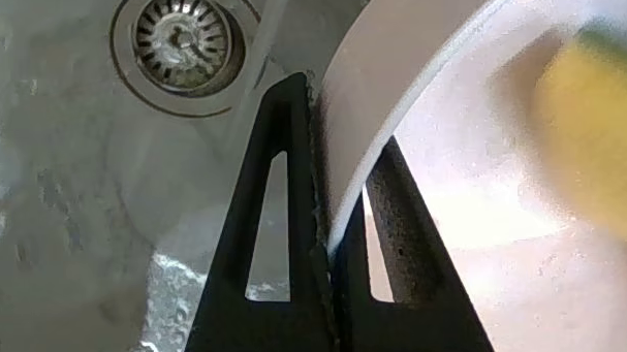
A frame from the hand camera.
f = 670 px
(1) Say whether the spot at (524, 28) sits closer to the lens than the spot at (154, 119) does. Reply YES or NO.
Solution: YES
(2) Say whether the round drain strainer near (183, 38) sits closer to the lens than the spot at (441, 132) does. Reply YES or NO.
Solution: NO
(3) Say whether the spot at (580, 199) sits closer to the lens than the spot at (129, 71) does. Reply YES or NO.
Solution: YES
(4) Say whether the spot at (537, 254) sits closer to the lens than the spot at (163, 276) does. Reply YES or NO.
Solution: YES
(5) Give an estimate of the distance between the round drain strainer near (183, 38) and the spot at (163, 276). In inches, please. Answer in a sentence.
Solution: It's about 7.1 in.
